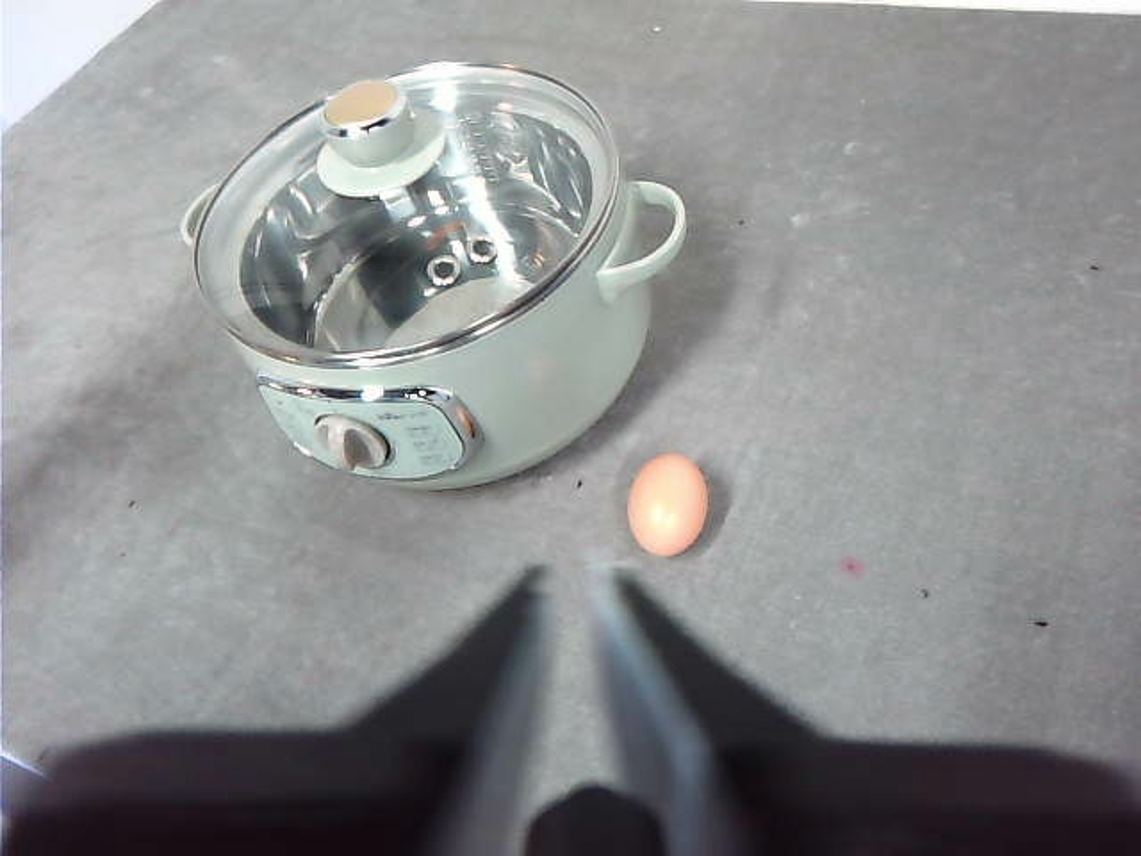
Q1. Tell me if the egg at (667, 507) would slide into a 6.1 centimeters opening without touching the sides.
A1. yes

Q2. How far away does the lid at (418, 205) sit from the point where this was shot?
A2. Estimated at 51.4 centimeters.

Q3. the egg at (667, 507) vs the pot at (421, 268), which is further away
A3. It's the pot.

